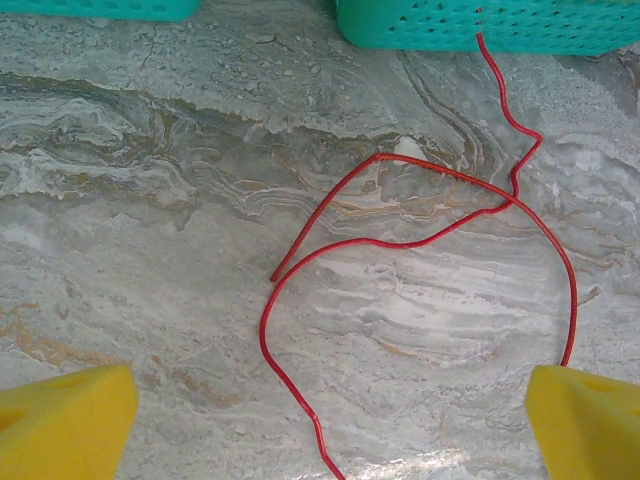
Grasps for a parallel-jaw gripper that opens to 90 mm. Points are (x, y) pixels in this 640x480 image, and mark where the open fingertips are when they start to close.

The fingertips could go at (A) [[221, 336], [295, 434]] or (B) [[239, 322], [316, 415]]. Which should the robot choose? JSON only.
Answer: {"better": "B", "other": "slips"}

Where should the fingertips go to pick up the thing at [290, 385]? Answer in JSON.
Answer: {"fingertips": [[253, 384], [298, 350]]}

